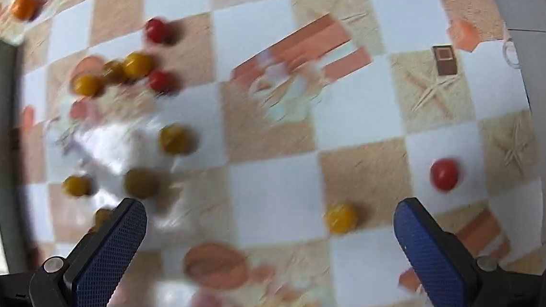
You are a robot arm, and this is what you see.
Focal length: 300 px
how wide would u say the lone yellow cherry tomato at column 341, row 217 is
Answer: 2.2 centimeters
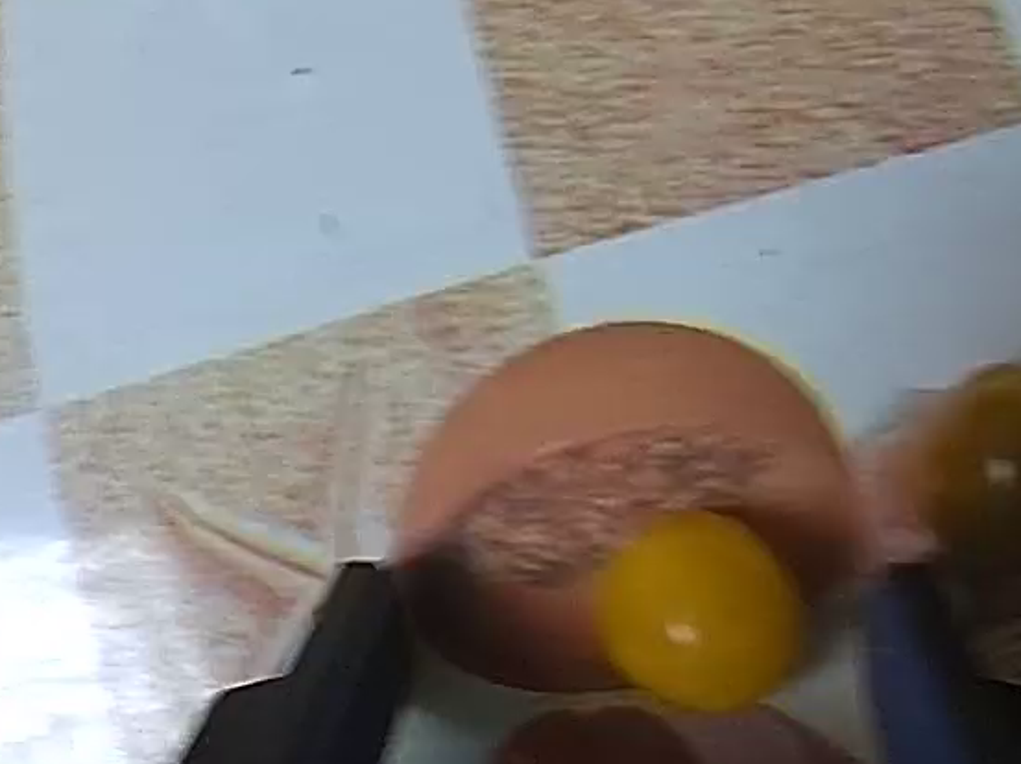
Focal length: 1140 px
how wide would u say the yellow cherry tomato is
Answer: 2.1 centimeters
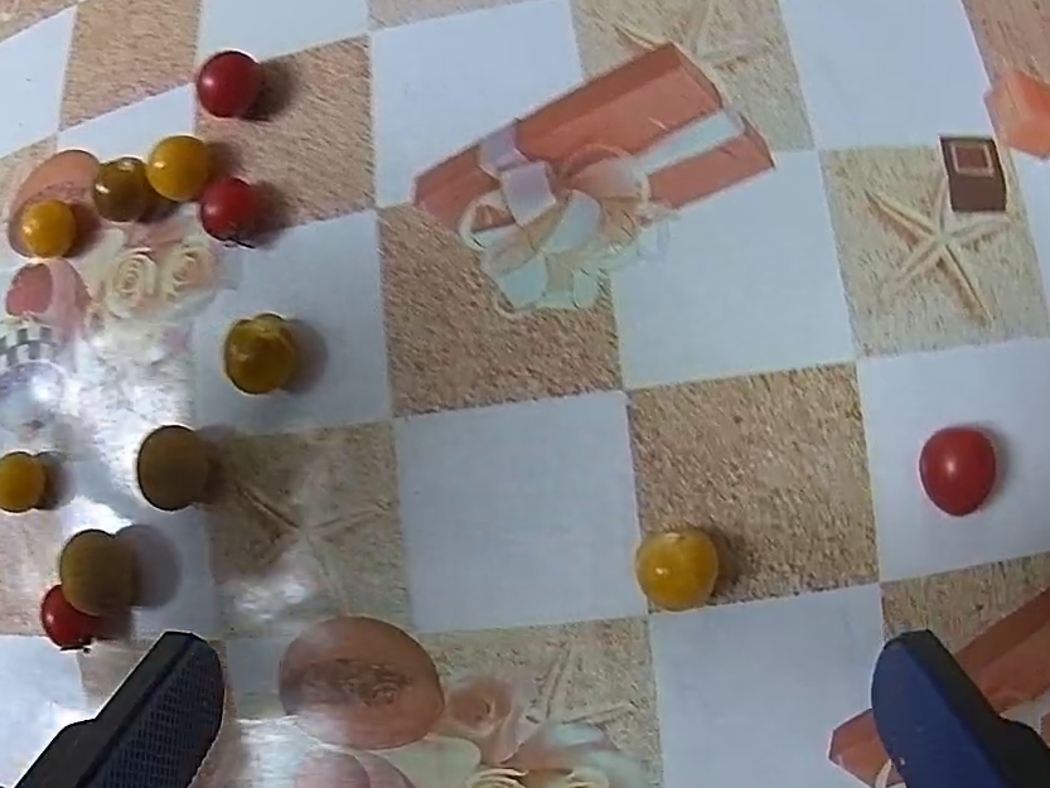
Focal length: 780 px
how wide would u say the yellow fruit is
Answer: 2.1 centimeters
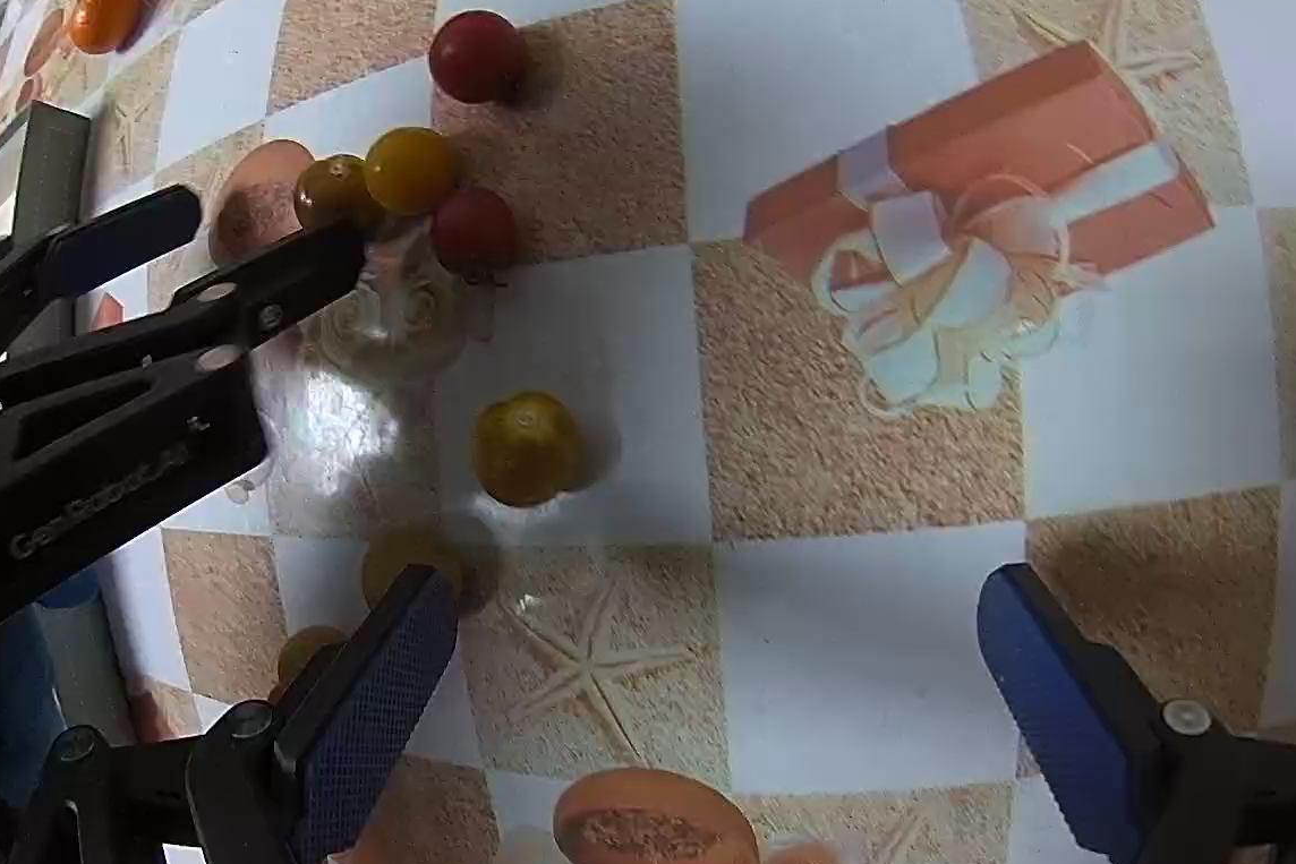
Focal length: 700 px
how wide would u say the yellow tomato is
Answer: 2.4 centimeters
